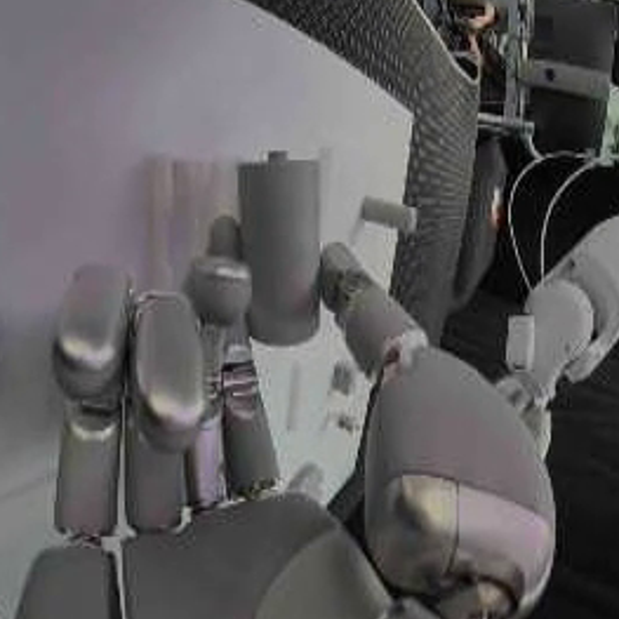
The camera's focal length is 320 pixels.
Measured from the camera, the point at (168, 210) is 11.6 cm away.
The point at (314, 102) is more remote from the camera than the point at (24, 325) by 9.2 cm.
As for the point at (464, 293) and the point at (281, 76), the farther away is the point at (464, 293).
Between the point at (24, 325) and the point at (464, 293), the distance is 157.2 cm.
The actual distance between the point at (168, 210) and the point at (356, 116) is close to 15.7 cm.
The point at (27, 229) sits 7.8 cm from the camera.
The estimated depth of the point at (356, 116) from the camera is 21.5 cm.
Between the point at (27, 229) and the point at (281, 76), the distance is 13.4 cm.
